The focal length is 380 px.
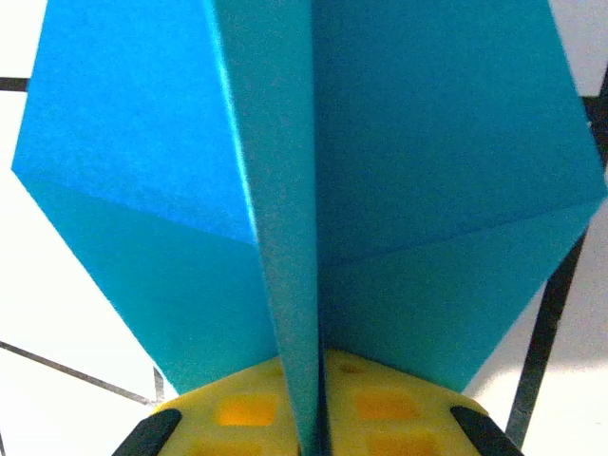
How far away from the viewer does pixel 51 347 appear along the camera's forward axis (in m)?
0.141

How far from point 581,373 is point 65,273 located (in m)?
0.147

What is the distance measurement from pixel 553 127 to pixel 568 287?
37 mm

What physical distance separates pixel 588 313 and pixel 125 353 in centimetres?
12.9

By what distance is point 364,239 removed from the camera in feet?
0.169

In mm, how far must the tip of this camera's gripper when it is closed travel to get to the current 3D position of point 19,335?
127

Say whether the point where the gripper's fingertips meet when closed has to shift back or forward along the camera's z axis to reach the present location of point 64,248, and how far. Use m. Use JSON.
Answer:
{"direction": "forward", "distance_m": 0.030}

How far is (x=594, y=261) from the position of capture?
2.70 inches

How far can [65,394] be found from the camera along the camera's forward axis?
147 mm

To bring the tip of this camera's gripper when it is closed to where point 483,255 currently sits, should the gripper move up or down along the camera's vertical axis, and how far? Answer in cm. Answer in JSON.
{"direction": "up", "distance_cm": 3.1}

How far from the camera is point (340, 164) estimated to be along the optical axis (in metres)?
0.052

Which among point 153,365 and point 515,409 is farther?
point 153,365

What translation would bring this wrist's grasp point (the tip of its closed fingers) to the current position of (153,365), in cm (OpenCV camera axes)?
(-5.1, 0.9, 2.9)

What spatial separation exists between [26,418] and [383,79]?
0.202 m

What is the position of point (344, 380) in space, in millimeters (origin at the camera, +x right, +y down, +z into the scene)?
(7, 24, 62)

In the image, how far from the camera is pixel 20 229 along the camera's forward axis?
12.8cm

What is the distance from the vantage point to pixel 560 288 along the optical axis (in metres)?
0.072

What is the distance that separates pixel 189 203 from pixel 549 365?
0.254ft

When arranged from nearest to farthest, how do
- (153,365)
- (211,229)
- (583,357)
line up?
(211,229)
(583,357)
(153,365)

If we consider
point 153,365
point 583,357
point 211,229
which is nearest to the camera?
point 211,229

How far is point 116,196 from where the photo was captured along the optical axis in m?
0.049

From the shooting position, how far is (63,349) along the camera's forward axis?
5.46 inches

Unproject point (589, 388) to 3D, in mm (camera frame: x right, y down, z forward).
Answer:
(58, 31, 75)

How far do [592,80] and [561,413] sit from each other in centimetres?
6.6

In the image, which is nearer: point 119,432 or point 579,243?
point 579,243

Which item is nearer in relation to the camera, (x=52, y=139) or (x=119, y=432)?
(x=52, y=139)

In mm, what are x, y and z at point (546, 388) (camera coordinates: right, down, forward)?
(51, 33, 78)
